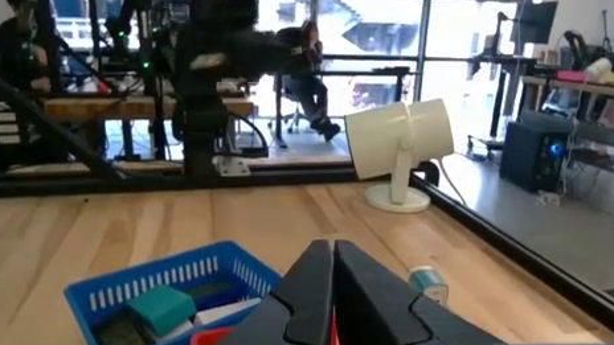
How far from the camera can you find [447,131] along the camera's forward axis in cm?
64.0

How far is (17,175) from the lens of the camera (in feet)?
2.279

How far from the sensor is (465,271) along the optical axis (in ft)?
1.630

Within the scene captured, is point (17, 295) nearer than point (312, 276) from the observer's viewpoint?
No

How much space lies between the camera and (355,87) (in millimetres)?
4264

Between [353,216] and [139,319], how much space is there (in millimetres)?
377

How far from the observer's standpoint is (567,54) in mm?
3690

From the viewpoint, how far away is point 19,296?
0.410 m

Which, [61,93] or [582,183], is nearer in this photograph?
[61,93]

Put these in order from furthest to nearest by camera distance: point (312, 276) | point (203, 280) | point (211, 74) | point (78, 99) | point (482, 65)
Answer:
point (482, 65) > point (78, 99) > point (211, 74) > point (203, 280) > point (312, 276)

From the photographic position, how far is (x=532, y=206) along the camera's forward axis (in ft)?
10.146

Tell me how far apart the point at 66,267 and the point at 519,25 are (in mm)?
4177

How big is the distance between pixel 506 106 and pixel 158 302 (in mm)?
4141

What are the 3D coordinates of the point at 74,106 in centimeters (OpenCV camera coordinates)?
(-85.1, -24.2, 156.7)

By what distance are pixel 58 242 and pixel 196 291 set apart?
250 millimetres

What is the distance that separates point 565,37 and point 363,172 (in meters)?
3.844

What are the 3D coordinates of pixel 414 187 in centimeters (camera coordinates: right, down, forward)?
(19.0, 2.6, 76.4)

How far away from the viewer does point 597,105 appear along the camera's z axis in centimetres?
346.3

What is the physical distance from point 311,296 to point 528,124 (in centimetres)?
375.0

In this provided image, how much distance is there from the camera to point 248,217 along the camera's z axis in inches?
24.58

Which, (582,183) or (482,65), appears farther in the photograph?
(482,65)

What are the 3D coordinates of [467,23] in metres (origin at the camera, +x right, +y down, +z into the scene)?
(1.604, -1.489, 4.368)

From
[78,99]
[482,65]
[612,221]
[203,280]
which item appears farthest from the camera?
[482,65]
